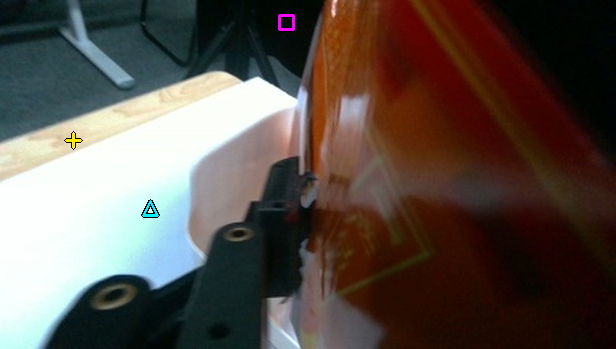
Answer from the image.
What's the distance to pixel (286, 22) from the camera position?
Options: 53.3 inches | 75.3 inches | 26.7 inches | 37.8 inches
53.3 inches

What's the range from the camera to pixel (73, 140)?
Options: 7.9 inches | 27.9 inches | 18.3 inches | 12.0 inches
12.0 inches

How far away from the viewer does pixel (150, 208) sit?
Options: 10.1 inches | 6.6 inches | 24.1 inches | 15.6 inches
10.1 inches

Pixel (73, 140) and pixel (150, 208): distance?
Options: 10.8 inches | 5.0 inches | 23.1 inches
5.0 inches

